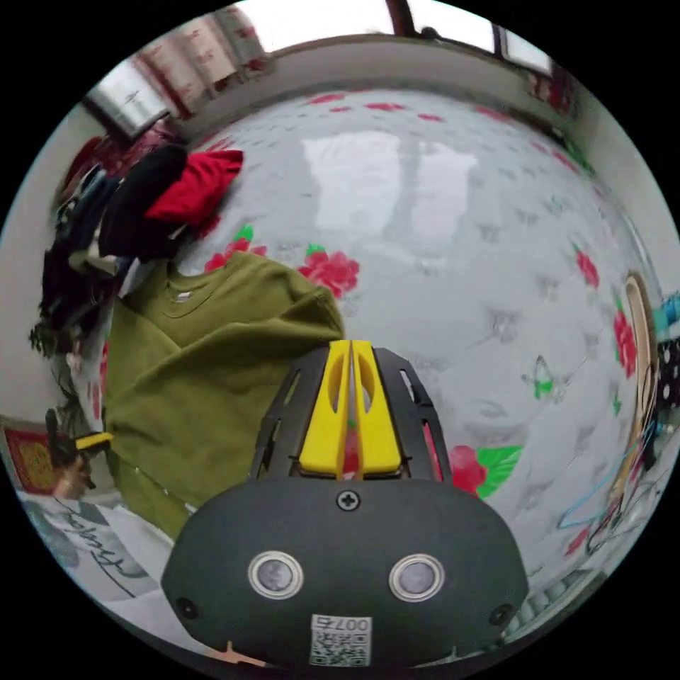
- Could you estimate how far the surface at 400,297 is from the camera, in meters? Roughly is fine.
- 0.23 m
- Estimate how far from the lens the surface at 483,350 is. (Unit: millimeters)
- 193 mm
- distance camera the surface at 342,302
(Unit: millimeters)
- 238 mm
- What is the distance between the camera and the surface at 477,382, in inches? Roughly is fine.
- 7 in
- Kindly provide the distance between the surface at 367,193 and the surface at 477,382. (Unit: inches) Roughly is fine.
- 13 in
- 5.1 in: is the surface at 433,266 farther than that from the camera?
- yes
